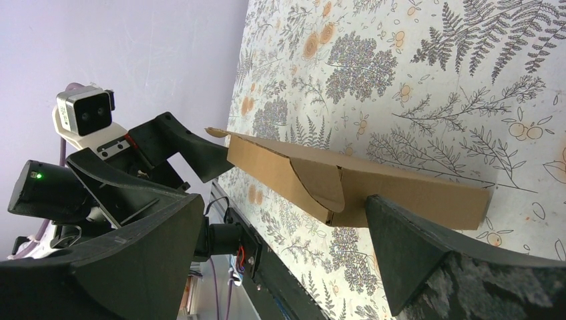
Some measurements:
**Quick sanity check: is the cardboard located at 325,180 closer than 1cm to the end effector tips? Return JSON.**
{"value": false}

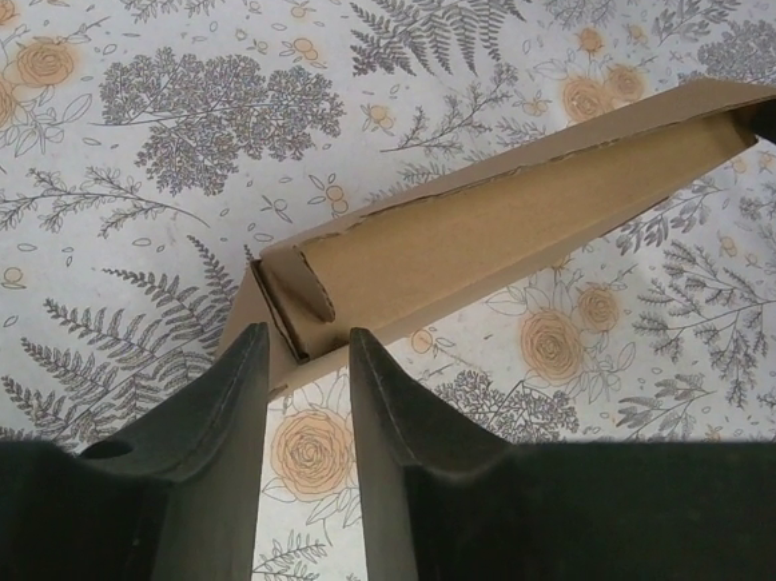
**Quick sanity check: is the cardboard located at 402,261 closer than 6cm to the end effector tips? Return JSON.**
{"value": true}

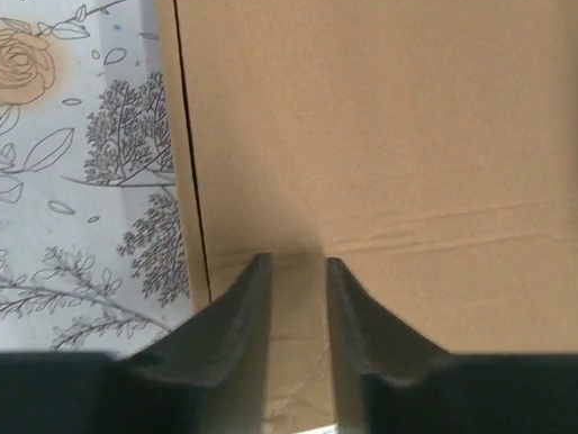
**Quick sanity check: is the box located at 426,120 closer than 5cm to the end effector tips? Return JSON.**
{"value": false}

